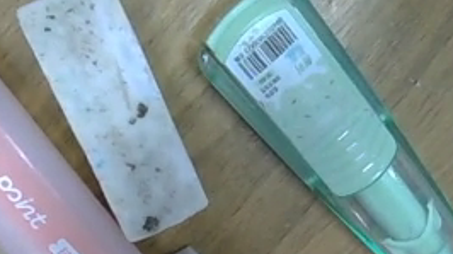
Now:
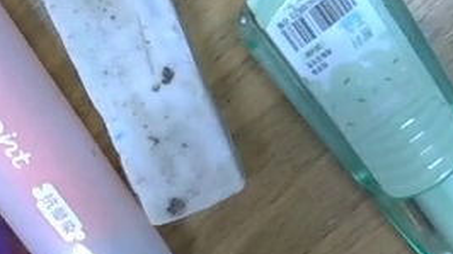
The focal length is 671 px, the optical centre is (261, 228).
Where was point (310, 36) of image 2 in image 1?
[262, 66]
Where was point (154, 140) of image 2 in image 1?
[131, 166]
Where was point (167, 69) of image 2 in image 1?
[142, 104]
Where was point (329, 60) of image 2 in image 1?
[279, 85]
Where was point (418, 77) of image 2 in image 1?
[350, 94]
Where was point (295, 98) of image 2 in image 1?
[251, 118]
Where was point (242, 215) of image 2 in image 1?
[210, 227]
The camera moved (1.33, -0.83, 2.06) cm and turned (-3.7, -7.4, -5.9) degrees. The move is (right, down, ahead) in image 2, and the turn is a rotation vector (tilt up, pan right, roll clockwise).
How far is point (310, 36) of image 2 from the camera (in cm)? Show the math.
Same point in image 1: (262, 66)
Lens distortion: small
With the camera's turn undone = (262, 66) rotated by (3.7, 7.4, 5.9) degrees = (369, 23)
Parallax in x = 369 - 310 = 59 px
Pixels from centre = 369 - 261 = 108 px
Depth = (focal length · move right - pixels from centre · move ahead) / parallax = (671 · 1.33 - 108 · 2.06) / 59 = (892.43 - 222.48) / 59 = 669.95 / 59 = 11.4 cm
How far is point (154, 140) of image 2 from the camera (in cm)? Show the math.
Same point in image 1: (131, 166)
Lens distortion: small
With the camera's turn undone = (131, 166) rotated by (3.7, 7.4, 5.9) degrees = (228, 115)
Parallax in x = 228 - 154 = 74 px
Pixels from centre = 228 - 261 = -33 px
Depth = (focal length · move right - pixels from centre · move ahead) / parallax = (671 · 1.33 - (-33) · 2.06) / 74 = (892.43 - (-67.98)) / 74 = 960.41 / 74 = 13.0 cm
